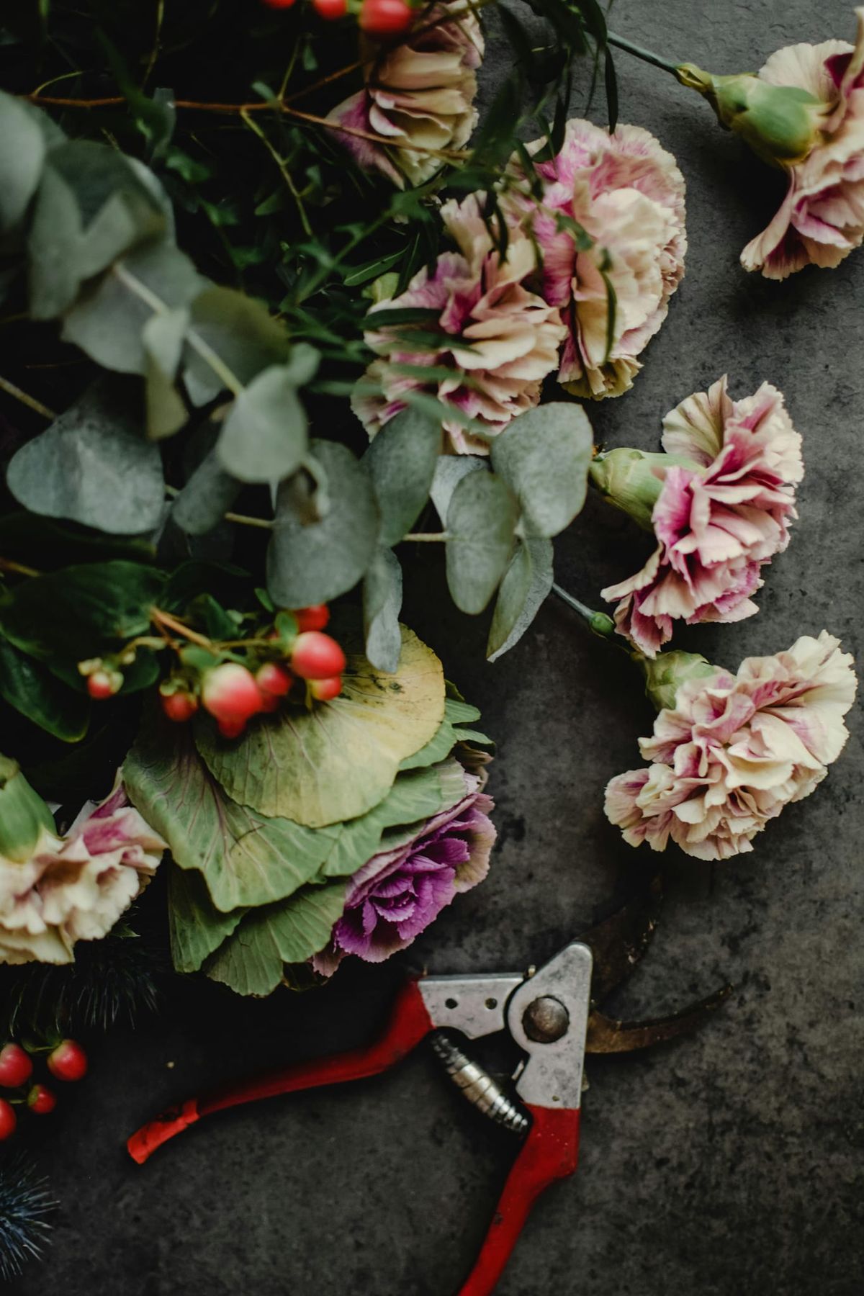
Question: How far is the shear spring located at x=478, y=1085 located from the red shear handle located at x=297, y=1075?
(A) 8.9 cm
(B) 4.4 cm
(C) 18.2 cm
(D) 2.2 cm
Answer: (B) 4.4 cm

Question: How far back from the lens is the berry cluster located at x=258, y=674?
(A) 48.4 cm
(B) 26.0 cm
(C) 14.0 cm
(D) 7.6 cm
Answer: (B) 26.0 cm

Question: What's the spatial distance between the green leaf located at x=333, y=743 and the berry cluster located at x=258, y=674?
(A) 3.3 cm
(B) 15.3 cm
(C) 7.1 cm
(D) 33.1 cm
Answer: (A) 3.3 cm

Question: Say the depth of the shear spring located at x=478, y=1085.
(A) 58.0 cm
(B) 32.9 cm
(C) 180.1 cm
(D) 102.3 cm
Answer: (B) 32.9 cm

Question: Distance, point x=801, y=98 to the pink carnation located at x=714, y=515?
(A) 9.5 cm
(B) 71.2 cm
(C) 36.3 cm
(D) 18.5 cm
Answer: (A) 9.5 cm

Question: how far between point x=352, y=533 and point x=177, y=772
(A) 7.4 cm
(B) 3.4 cm
(C) 35.5 cm
(D) 16.2 cm
Answer: (A) 7.4 cm

